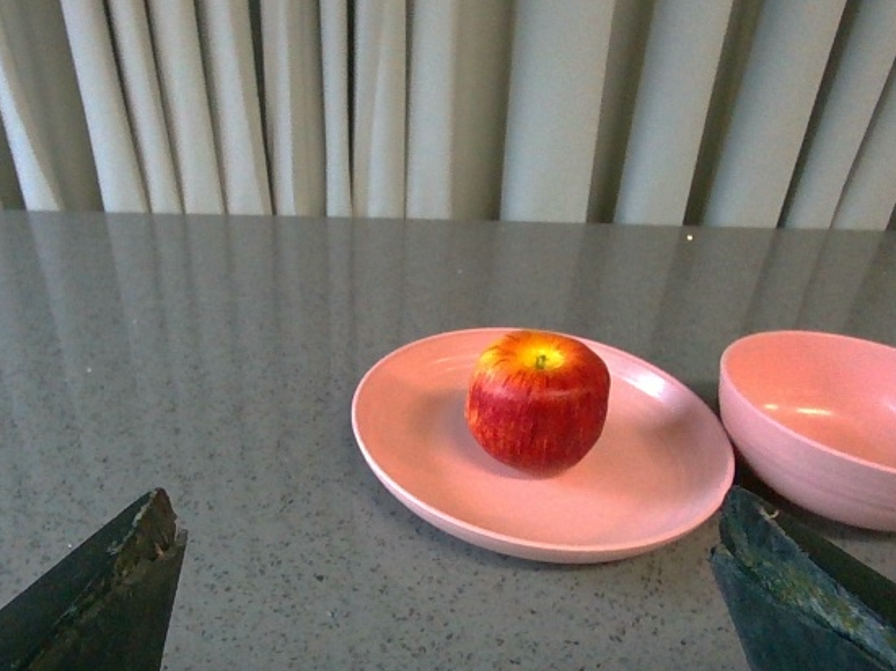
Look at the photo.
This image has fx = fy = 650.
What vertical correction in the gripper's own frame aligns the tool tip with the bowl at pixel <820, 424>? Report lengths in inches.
5.9 inches down
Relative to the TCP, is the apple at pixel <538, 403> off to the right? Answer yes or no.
Yes
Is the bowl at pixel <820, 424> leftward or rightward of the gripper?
Right
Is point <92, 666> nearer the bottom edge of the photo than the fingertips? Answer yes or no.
Yes
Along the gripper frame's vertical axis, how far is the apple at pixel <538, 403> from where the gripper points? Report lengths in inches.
3.9 inches down
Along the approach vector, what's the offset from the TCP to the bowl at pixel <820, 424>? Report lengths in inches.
Approximately 8.9 inches
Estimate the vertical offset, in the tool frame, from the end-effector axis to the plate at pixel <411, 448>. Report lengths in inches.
5.8 inches down
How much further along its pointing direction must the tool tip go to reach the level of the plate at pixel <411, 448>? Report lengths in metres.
Approximately 0.202 metres
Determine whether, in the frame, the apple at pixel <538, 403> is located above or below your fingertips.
Above
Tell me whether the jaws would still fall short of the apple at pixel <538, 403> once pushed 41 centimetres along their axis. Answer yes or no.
No
